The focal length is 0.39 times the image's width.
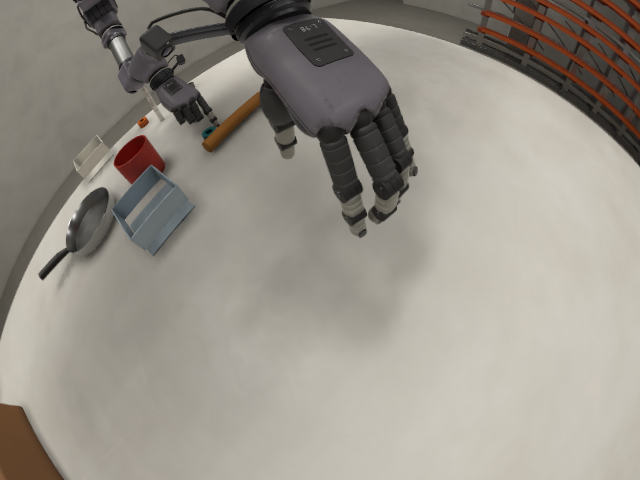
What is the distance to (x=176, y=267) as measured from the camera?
0.357 m

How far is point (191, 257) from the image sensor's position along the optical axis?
1.191 ft

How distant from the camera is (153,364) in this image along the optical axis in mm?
286

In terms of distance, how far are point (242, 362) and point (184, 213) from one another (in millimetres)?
277

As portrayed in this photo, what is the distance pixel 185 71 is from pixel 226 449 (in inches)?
171.00

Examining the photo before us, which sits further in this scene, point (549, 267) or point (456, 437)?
point (549, 267)

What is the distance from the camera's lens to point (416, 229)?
13.78 inches

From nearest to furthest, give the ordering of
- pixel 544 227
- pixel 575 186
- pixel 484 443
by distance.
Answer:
pixel 484 443
pixel 544 227
pixel 575 186

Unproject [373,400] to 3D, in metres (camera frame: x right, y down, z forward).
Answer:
(0.065, 0.195, 0.252)

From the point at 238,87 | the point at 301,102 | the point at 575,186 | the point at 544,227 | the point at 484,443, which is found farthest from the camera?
the point at 238,87

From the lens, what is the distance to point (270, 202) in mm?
395

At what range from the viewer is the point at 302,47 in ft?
0.393

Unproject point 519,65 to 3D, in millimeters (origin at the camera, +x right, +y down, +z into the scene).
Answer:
(3087, -2700, 2245)

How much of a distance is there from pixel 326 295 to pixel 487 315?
9.10 inches

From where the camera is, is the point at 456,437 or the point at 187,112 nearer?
the point at 456,437

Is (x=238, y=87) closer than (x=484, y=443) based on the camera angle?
No

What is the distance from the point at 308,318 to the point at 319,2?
677.7cm

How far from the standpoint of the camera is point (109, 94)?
2.101 metres

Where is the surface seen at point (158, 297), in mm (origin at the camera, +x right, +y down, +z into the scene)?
(-262, 93, 336)

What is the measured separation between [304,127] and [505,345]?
0.364 meters

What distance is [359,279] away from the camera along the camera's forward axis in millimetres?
325

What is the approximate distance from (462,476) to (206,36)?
1.778ft

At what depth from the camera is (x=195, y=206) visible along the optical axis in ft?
1.344
